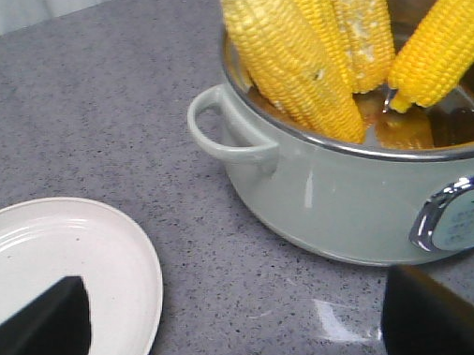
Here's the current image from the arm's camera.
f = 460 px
Question: What side-to-side motion aligns the claw with the corn at column 469, row 12? I need it in cm.
Answer: Close to 16.7cm to the right.

Question: The gripper must shift which way to line up with the plate, left or right?
Answer: Looks like left.

Question: Is moving up or moving down in the wrist cam view what aims the gripper at the corn at column 469, row 12?
Answer: Looks like up.

Question: If the gripper moves 10cm in the direction it points, is it still short of the corn at column 469, row 12, or not?
Answer: Yes

Question: How far in front of the end effector tip, along its axis, is the plate? I need it in cm.
Answer: 23.5cm ahead.

